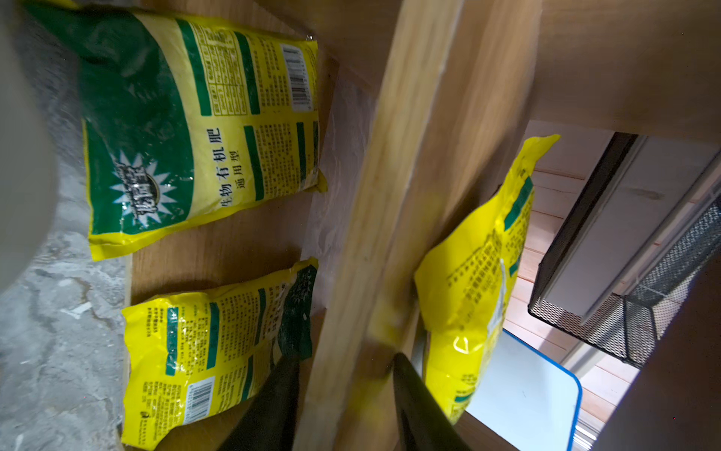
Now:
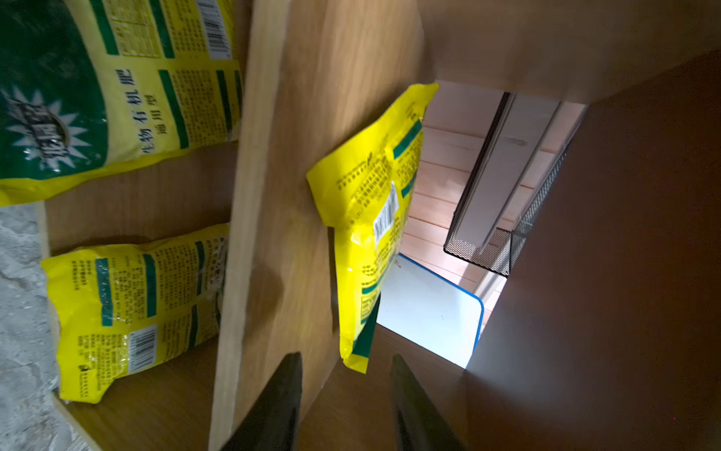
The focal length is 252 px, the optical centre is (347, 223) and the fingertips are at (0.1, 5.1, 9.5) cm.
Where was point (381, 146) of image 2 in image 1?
[494, 220]
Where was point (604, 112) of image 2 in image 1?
out of view
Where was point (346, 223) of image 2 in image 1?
[452, 328]
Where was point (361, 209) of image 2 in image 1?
[471, 308]
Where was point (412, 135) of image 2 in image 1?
[523, 198]
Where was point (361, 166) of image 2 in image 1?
[476, 253]
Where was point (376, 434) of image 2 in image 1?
out of view
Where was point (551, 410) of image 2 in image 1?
out of view
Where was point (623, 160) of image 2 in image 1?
out of view
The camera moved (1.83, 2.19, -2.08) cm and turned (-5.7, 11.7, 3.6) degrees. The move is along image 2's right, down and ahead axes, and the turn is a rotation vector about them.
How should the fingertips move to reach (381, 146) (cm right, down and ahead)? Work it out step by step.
Match in image 1: (494, 220)
Lens distortion: small
With the camera's turn undone = (494, 220) rotated by (5.7, -11.7, -3.6) degrees = (431, 189)
Shift in x = 431 - 381 = 50 px
Pixels from centre = 431 - 347 = 84 px
Depth = (focal length * move right - pixels from centre * move ahead) / shift = (252 * 1.83 - 84 * (-2.08)) / 50 = (461.16 - (-174.72)) / 50 = 635.88 / 50 = 12.7 cm
Right of the camera ~ 1.7 cm
Down from the camera ~ -3.6 cm
From the fingertips = (right, down, depth) - fingertips = (1.7, -3.6, 12.7) - (0.1, 5.1, 9.5) = (1.6, -8.7, 3.2) cm
Between the fingers? no
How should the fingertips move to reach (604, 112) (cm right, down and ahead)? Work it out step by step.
Match in image 1: out of view, so can't triangulate
Estimated depth ~ 19.6 cm
Right of the camera ~ 20.1 cm
Down from the camera ~ -8.0 cm
From the fingertips = (right, down, depth) - fingertips = (20.1, -8.0, 19.6) - (0.1, 5.1, 9.5) = (20.0, -13.1, 10.1) cm
Between the fingers? no
